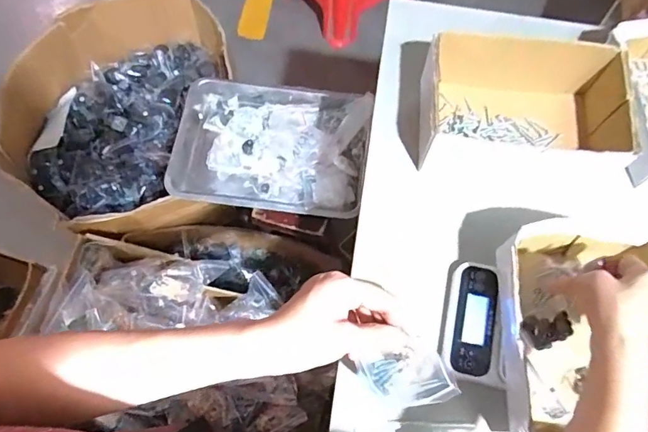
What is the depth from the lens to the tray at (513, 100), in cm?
64.4
